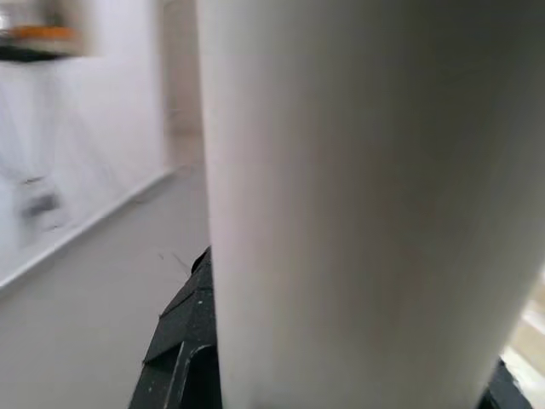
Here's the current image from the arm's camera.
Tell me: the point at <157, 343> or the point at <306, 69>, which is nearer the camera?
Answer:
In the depth comparison of the point at <157, 343> and the point at <306, 69>, the closer one is the point at <306, 69>.
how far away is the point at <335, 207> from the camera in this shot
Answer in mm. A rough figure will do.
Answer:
Judging by eye, the point at <335, 207> is 49 millimeters from the camera.
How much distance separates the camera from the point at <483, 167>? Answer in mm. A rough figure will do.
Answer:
From the viewpoint of this photo, the point at <483, 167> is 46 millimeters away.
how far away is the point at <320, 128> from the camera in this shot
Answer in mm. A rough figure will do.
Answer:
In camera coordinates, the point at <320, 128> has a depth of 46 millimeters.
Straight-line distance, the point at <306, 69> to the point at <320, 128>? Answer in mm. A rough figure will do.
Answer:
The segment joining the point at <306, 69> and the point at <320, 128> has a length of 8 millimeters.
